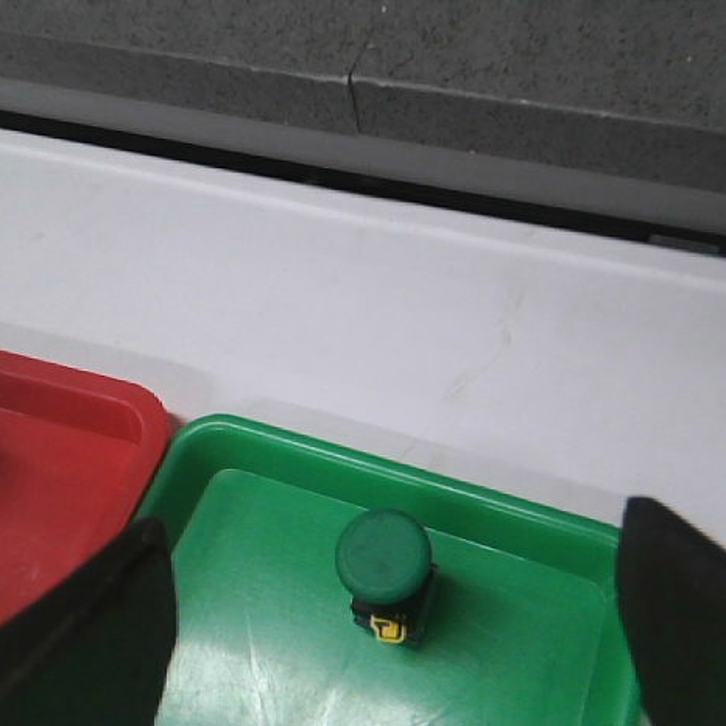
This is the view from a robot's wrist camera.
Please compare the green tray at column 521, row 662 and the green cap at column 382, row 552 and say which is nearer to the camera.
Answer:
the green cap
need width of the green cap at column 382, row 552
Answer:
~1.5 in
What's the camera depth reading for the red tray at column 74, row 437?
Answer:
~17.2 in
